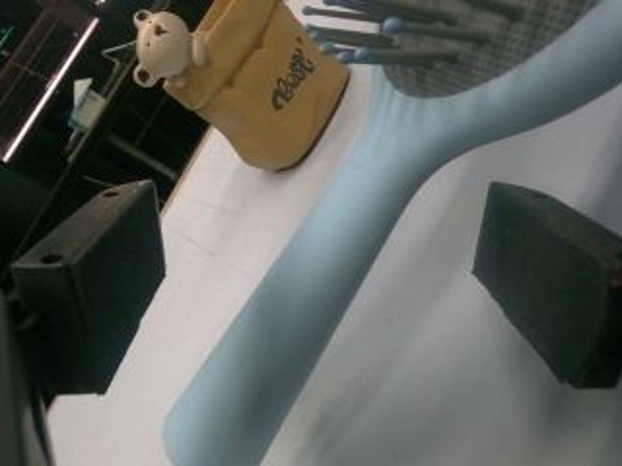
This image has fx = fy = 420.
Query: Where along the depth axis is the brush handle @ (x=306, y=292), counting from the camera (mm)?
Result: Approximately 100 mm.
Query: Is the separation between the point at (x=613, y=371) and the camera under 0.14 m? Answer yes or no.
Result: Yes.
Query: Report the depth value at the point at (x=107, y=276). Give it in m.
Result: Approximately 0.081 m.
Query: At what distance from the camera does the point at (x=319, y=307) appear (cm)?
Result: Approximately 10.1 cm.
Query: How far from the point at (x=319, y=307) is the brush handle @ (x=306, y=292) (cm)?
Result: Approximately 0.5 cm.
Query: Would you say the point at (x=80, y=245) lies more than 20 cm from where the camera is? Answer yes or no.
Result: No.
